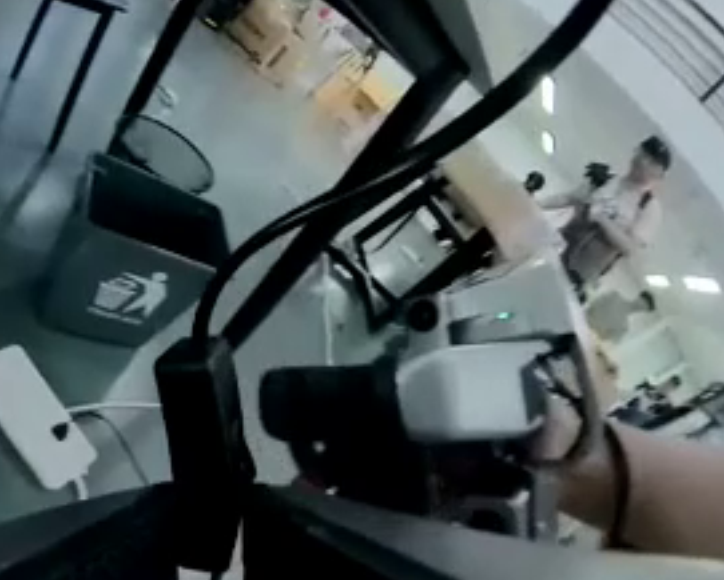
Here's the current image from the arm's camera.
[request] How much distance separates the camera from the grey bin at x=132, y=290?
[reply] 54.7 centimetres
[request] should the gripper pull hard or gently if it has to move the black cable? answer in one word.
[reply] gently
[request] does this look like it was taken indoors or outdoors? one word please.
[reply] indoors
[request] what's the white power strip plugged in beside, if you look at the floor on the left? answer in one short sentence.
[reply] it's near the dark bin with the white litter symbol on it.
